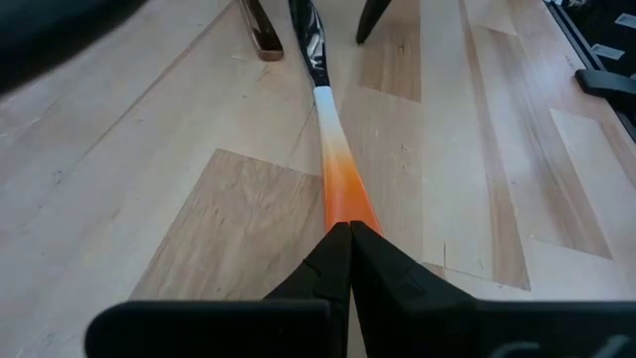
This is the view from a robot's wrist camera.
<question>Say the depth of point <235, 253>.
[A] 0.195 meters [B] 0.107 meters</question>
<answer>B</answer>
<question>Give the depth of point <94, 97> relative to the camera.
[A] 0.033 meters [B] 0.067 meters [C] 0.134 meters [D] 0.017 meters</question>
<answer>C</answer>
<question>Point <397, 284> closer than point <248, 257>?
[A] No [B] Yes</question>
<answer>B</answer>
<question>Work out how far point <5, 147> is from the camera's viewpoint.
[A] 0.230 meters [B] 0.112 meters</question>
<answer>B</answer>
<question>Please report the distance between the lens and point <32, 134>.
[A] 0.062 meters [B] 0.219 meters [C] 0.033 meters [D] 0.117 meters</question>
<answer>D</answer>
